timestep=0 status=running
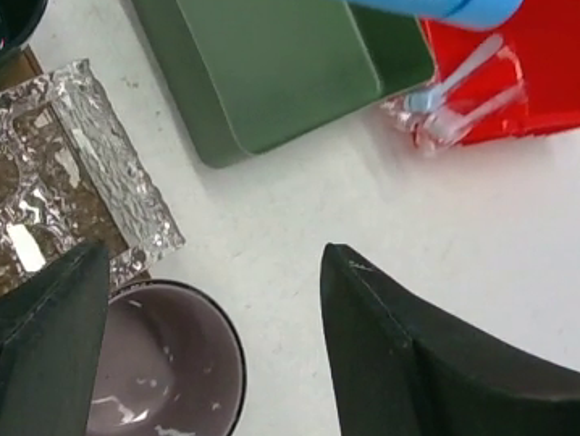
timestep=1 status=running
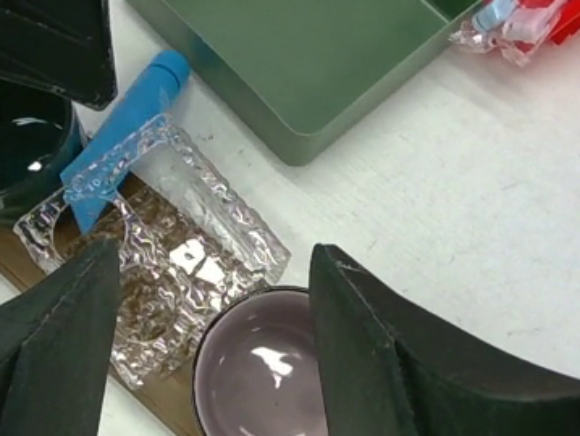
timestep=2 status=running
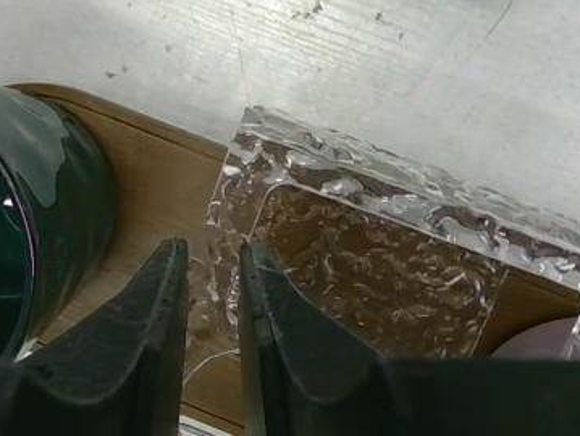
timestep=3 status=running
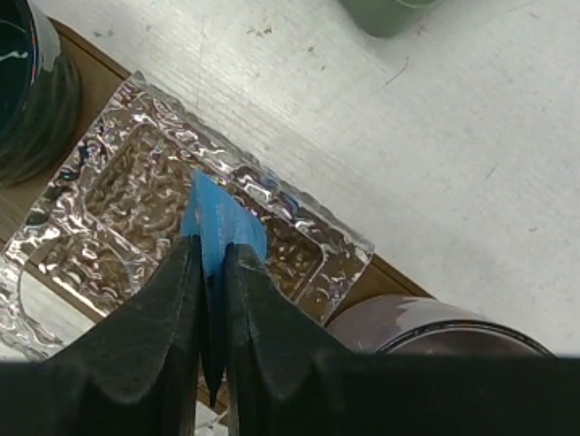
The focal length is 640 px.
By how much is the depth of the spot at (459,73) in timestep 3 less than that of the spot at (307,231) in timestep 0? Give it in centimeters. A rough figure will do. 14 cm
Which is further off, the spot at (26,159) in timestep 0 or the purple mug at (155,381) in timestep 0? The purple mug at (155,381) in timestep 0
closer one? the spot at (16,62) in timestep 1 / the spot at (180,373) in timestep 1 The spot at (16,62) in timestep 1
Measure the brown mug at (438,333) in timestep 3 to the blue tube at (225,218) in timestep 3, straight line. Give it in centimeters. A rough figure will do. About 10 cm
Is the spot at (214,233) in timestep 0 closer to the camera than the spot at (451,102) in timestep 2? Nope
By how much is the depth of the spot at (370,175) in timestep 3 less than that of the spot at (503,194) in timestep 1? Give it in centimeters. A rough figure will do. 13 cm
